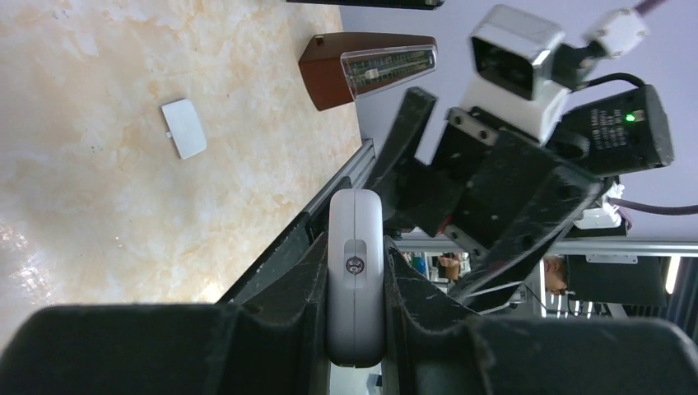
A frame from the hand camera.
Operator: Do you think the spot at pixel column 144, row 127 or the spot at pixel column 186, row 30 is closer to the camera?
Robot: The spot at pixel column 144, row 127.
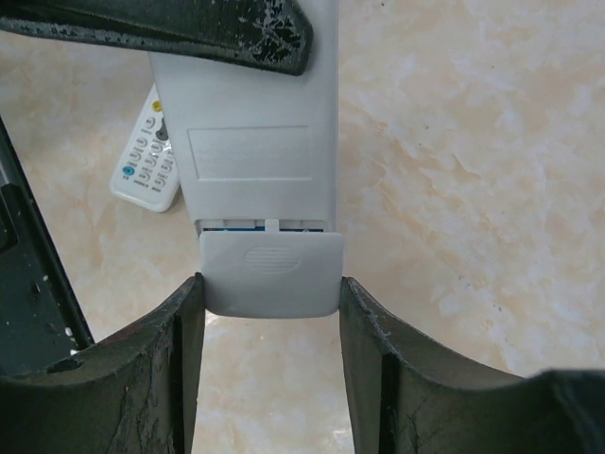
Operator: Do you think the spot at pixel column 406, row 260 or the spot at pixel column 236, row 109 is closer to the camera?
Robot: The spot at pixel column 236, row 109.
